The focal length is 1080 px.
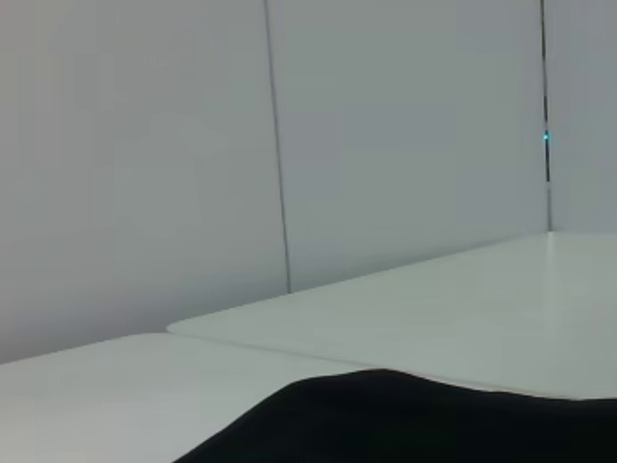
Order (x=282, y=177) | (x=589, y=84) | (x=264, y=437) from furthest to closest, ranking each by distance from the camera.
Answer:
(x=589, y=84)
(x=282, y=177)
(x=264, y=437)

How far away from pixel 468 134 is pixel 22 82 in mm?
532

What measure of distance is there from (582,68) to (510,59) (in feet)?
0.276

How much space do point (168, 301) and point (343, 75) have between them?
1.004 feet

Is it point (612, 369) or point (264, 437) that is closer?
point (264, 437)

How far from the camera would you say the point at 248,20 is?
3.462 ft

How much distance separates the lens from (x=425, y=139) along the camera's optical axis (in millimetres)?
1206

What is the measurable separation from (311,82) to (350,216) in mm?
149

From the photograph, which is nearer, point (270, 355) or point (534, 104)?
point (270, 355)

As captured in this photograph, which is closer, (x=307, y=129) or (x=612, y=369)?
(x=612, y=369)

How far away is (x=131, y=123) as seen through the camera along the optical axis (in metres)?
0.983

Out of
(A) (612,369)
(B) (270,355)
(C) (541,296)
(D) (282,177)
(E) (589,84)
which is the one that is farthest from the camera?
(E) (589,84)

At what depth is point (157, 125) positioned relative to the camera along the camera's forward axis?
3.281ft

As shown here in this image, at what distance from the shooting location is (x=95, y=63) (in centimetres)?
95.9

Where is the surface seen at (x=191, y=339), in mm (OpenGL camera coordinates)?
(-96, -89, -894)

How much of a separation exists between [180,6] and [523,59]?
1.527 feet

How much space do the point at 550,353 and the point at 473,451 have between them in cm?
22.7

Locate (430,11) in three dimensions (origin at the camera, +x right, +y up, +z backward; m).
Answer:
(0.135, 0.244, -1.196)

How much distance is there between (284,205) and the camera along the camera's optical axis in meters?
1.095

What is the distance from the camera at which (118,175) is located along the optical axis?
97.8cm

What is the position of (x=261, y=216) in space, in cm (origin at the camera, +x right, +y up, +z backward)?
(-4.7, 1.5, -107.8)

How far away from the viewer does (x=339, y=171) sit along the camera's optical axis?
1.137 metres

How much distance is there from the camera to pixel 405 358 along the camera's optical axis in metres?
0.757
